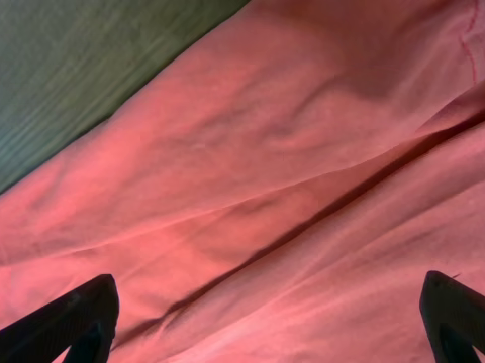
how far up or down should you move the gripper, in its own frame, to line up on the red cloth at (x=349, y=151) in inches? Just the number. Count down as positive. -0.5
Could you work out how far sideways the hand needs to shift to line up with the red cloth in inches? Just the number. Count left as positive. -1.7
Please report the distance between the lens and the red cloth. Give it in inches. Just the number. 6.8
